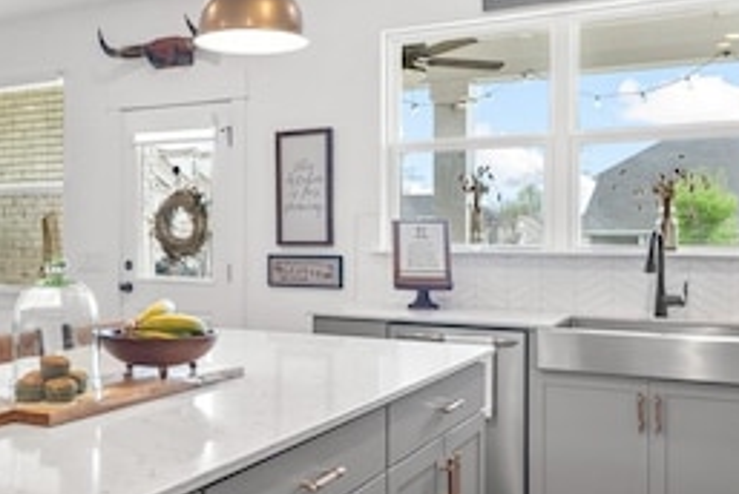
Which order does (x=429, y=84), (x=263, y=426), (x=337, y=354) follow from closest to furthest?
(x=263, y=426) → (x=337, y=354) → (x=429, y=84)

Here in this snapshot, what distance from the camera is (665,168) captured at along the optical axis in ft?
13.6

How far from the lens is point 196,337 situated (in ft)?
6.52

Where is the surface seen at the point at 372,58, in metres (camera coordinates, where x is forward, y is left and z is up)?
(4.56, 0.01, 0.97)

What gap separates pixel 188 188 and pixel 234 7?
2916 millimetres

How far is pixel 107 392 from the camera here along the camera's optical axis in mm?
1855

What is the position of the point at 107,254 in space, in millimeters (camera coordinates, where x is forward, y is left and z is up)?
(5305, 1629, -43)

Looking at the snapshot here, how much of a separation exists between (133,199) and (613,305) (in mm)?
2799

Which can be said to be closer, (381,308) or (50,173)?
(381,308)

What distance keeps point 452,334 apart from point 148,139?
7.77 ft

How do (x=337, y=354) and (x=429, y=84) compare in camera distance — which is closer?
(x=337, y=354)

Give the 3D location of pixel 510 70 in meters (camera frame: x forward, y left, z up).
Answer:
(4.44, -0.67, 0.87)

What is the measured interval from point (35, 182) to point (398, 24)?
2.74m

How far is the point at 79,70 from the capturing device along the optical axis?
5.38 metres

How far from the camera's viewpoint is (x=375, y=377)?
2.22m

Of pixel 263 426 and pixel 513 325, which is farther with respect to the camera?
pixel 513 325

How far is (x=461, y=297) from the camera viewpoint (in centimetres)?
441

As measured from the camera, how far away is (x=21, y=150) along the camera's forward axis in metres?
5.78

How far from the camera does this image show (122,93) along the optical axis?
525 cm

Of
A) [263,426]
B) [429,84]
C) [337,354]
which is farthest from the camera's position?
[429,84]

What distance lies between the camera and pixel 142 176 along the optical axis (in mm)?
5239

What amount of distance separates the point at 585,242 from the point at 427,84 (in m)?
1.13

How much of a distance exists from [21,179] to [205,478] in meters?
5.01
